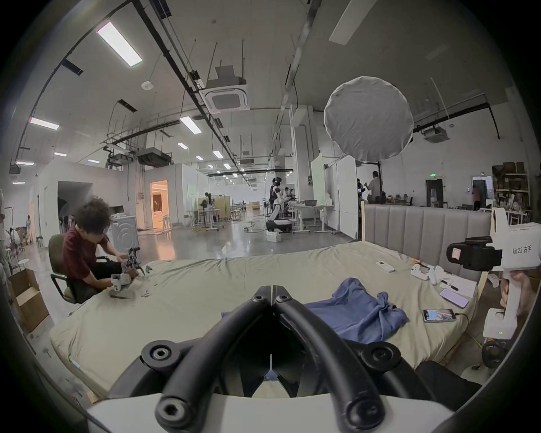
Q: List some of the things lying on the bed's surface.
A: Crumpled cloth, phone, small white items
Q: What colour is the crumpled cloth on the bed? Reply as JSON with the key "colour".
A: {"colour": "blue"}
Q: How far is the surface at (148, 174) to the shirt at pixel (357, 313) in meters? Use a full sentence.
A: The actual distance between the surface at (148, 174) and the shirt at pixel (357, 313) is close to 8.77 meters.
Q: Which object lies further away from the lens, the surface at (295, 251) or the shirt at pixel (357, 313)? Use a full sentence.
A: In terms of distance to the camera, between the surface at (295, 251) and the shirt at pixel (357, 313) the larger belongs to the surface at (295, 251).
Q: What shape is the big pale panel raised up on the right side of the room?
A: Roughly round
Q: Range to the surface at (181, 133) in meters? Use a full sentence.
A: Seen from the camera, the surface at (181, 133) lies at a depth of 6.31 meters.
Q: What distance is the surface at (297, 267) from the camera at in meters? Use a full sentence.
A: In this image, the depth of the surface at (297, 267) is roughly 0.97 meters.
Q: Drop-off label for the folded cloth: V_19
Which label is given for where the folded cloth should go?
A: V_19
